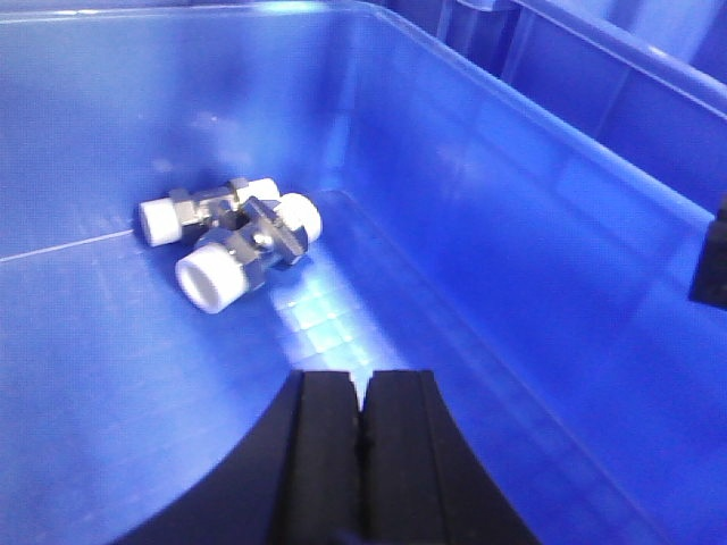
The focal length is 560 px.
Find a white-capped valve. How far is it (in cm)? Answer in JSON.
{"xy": [228, 263], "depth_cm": 32.7}
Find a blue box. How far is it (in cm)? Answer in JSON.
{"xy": [495, 254], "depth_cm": 34.4}
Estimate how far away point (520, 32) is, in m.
0.50
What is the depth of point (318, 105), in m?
0.41
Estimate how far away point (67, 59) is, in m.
0.31
